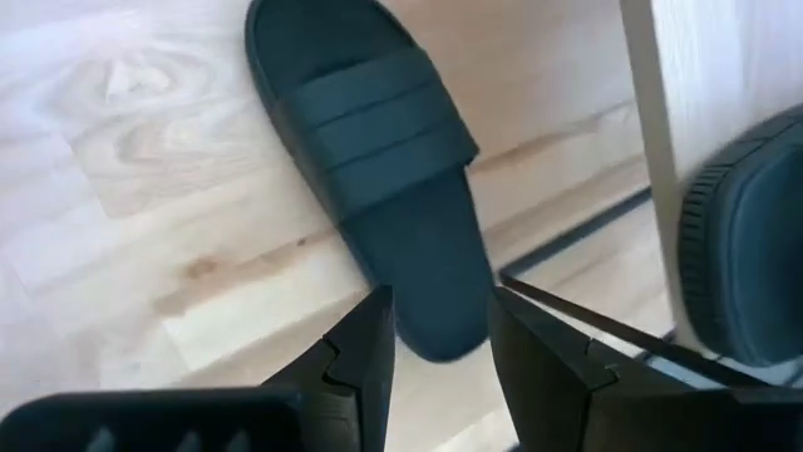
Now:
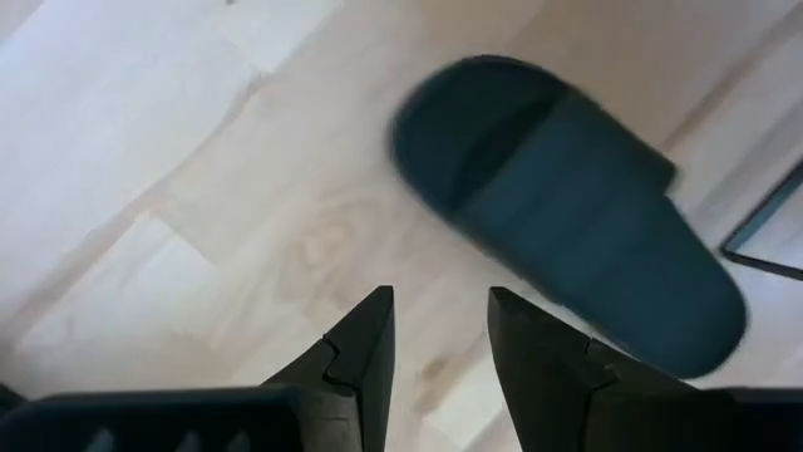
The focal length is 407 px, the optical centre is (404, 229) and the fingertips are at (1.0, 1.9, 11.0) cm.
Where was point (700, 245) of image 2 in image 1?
[478, 231]
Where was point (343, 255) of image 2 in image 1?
[153, 102]
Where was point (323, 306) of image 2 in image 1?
[99, 145]
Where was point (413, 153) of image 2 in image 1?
[263, 43]
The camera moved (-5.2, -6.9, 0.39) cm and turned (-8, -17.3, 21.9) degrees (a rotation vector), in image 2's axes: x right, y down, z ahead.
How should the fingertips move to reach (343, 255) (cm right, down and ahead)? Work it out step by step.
Same point in image 1: (153, 102)
Lens distortion: small
With the camera's turn undone = (153, 102) rotated by (8, 17.3, -21.9) degrees = (257, 133)
Parallax in y = 133 - 255 = -122 px
Pixels from centre = 133 - 229 = -96 px
Depth = (focal length * move down - pixels from centre * move ahead) / parallax = (407 * (-6.9) - (-96) * 0.39) / (-122) = (-2808.3 - (-37.44)) / (-122) = -2770.86 / (-122) = 22.7 cm
Right of the camera = (x - centre x) * depth / focal length = (343 - 404) * 22.7 / 407 = -3.4 cm
Down from the camera = (y - centre y) * depth / focal length = (255 - 229) * 22.7 / 407 = 1.5 cm
Offset = (right, down, depth) - fingertips = (-3.4, 1.5, 22.7) - (1.0, 1.9, 11.0) = (-4.4, -0.4, 11.7) cm
If I closed now, would that point be between the fingertips? no
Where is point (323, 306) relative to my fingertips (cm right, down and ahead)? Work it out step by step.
Same point in image 1: (99, 145)
Lens distortion: small
With the camera's turn undone = (99, 145) rotated by (8, 17.3, -21.9) degrees = (237, 187)
Parallax in y = 187 - 306 = -119 px
Pixels from centre = 187 - 229 = -42 px
Depth = (focal length * move down - pixels from centre * move ahead) / parallax = (407 * (-6.9) - (-42) * 0.39) / (-119) = (-2808.3 - (-16.38)) / (-119) = -2791.92 / (-119) = 23.5 cm
Right of the camera = (x - centre x) * depth / focal length = (323 - 404) * 23.5 / 407 = -4.7 cm
Down from the camera = (y - centre y) * depth / focal length = (306 - 229) * 23.5 / 407 = 4.4 cm
Offset = (right, down, depth) - fingertips = (-4.7, 4.4, 23.5) - (1.0, 1.9, 11.0) = (-5.7, 2.5, 12.5) cm
If I closed now, would that point be between the fingertips? no
